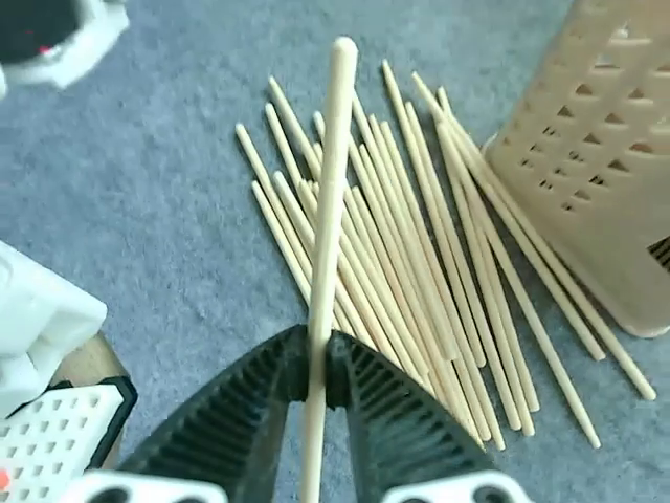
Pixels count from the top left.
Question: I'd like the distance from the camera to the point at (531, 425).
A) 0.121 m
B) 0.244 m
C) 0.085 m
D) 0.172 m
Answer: B)

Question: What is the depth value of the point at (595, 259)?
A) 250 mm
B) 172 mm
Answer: A)

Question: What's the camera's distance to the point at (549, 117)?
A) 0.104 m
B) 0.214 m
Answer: B)

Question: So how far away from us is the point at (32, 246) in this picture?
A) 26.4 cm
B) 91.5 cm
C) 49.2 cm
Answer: A)

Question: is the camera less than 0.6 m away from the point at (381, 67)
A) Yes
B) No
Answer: A)

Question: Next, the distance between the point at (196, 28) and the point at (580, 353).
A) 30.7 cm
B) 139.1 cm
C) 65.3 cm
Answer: A)

